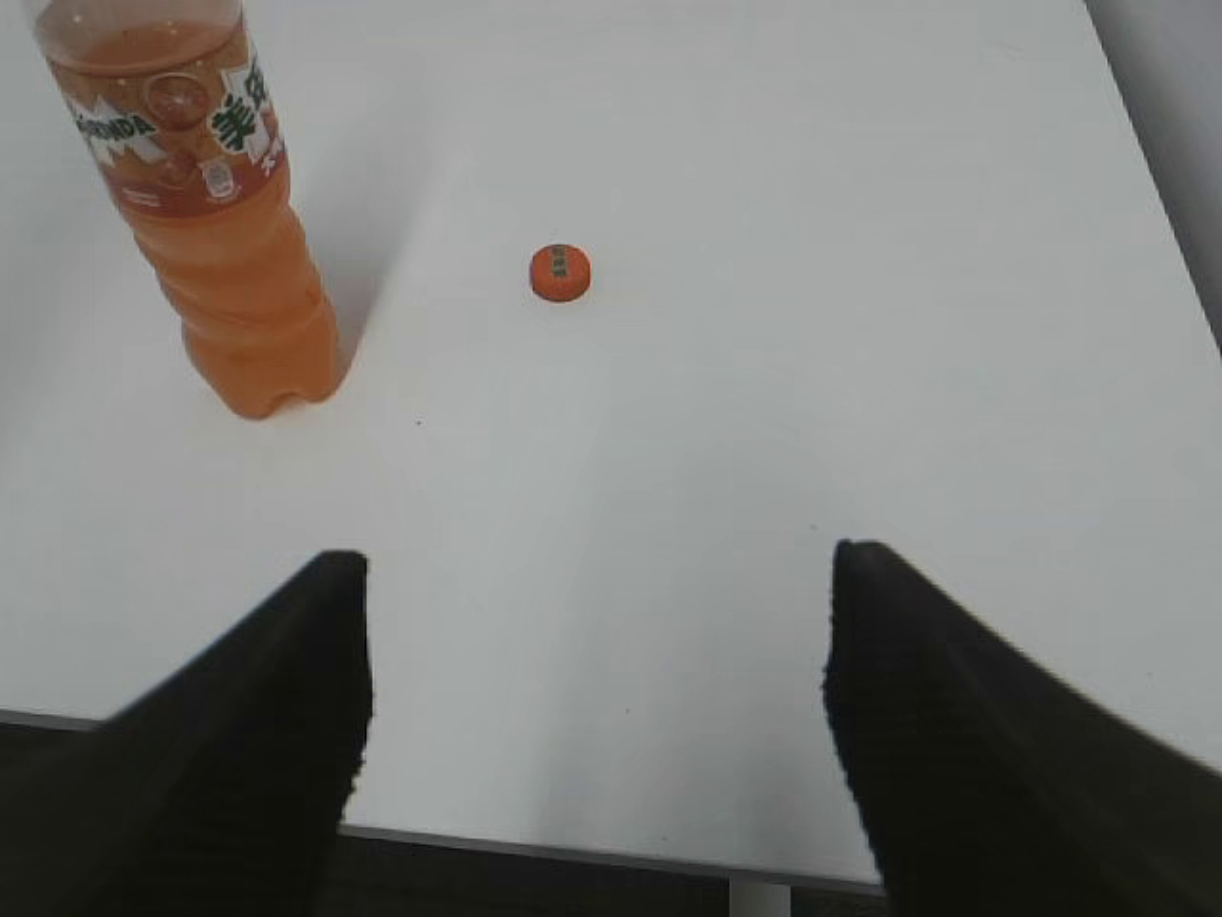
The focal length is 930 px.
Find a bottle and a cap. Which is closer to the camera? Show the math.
Bottle: at (201, 211), depth ≈ 32.3 cm
Cap: at (560, 272), depth ≈ 45.2 cm
Depths: 32.3 < 45.2
Closer to the camera: bottle
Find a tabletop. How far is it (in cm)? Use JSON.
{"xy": [802, 287], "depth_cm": 47.5}
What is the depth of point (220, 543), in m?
0.375
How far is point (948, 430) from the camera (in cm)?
42.4
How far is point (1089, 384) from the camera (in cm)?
44.4
